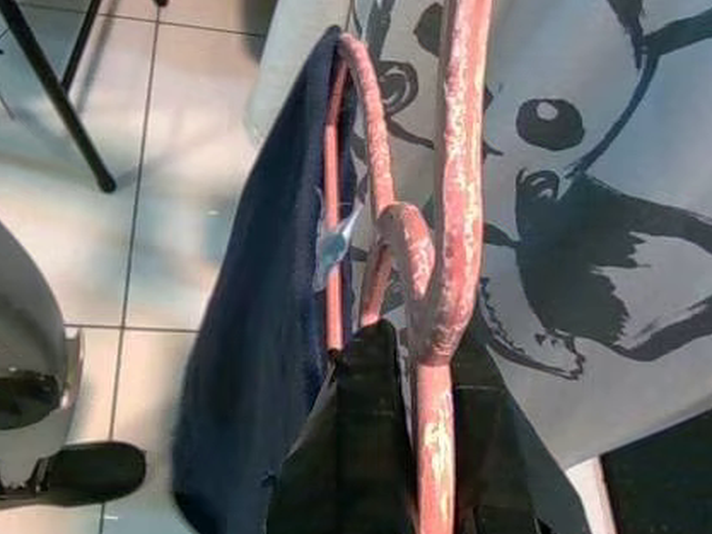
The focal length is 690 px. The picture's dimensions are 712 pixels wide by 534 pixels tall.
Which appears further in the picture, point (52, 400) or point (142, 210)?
point (142, 210)

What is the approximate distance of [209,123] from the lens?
1056 millimetres

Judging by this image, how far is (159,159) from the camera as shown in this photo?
100.7 centimetres

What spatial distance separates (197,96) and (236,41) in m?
0.14

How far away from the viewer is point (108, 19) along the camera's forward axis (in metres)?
1.13

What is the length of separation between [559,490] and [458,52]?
45mm

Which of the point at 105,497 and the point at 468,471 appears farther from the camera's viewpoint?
the point at 105,497

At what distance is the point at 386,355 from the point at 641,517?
0.91m

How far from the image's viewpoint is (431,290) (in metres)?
0.07

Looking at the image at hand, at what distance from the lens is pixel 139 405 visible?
2.733 feet

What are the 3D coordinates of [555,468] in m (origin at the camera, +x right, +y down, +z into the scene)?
(0.021, 0.021, 0.074)

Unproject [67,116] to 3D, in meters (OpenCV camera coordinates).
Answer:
(-0.367, -0.191, 0.867)

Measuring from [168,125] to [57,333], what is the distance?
25.04 inches

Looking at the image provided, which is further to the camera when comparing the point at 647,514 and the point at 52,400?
the point at 647,514

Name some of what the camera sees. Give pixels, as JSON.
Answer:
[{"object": "pink hanger", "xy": [448, 205]}]

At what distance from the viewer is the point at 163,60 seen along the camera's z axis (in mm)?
1101

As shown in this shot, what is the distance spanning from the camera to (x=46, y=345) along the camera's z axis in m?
0.45

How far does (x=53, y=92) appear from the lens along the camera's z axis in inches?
32.91
